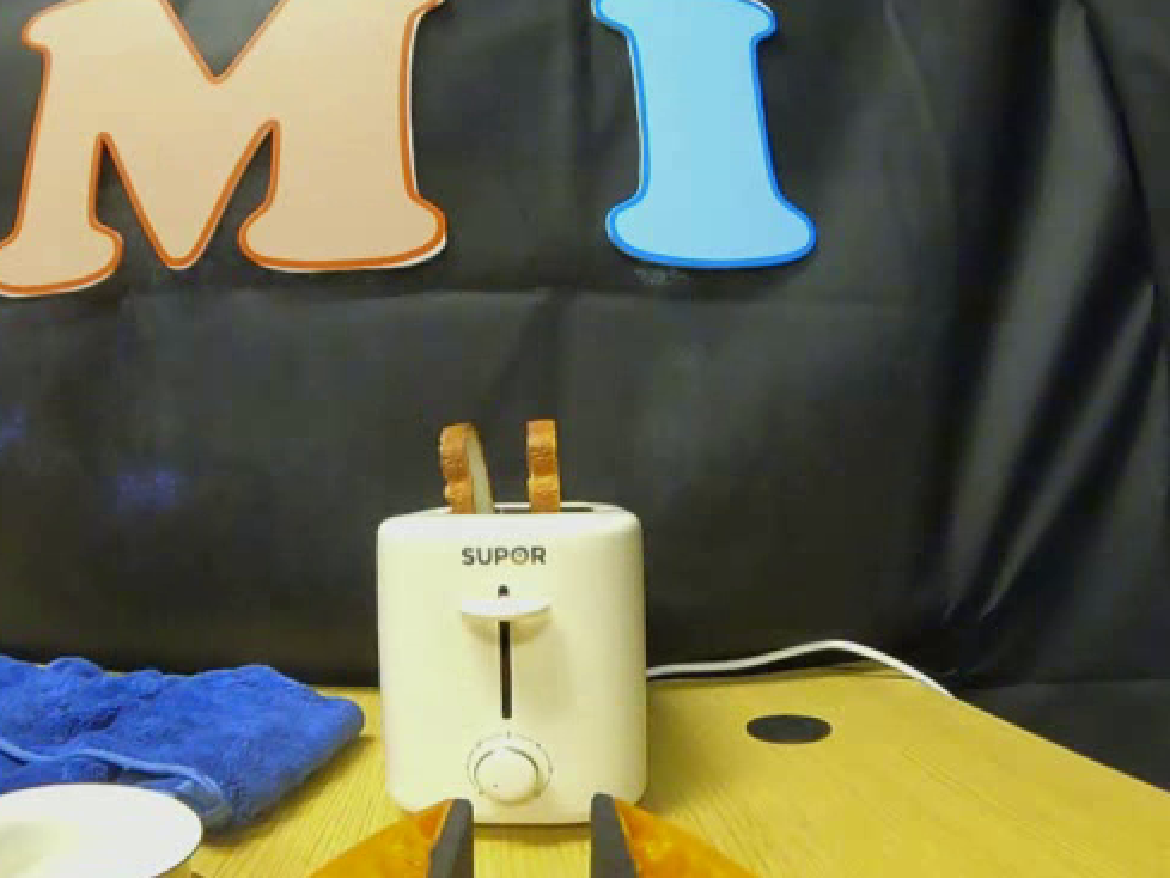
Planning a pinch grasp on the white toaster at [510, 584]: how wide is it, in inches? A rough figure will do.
Looks like 5 in.
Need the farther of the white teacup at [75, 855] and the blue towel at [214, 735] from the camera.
Probably the blue towel.
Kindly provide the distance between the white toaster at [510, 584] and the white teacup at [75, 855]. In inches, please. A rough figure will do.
I get 9 in.
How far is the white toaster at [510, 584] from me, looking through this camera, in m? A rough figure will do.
Maybe 0.34 m.
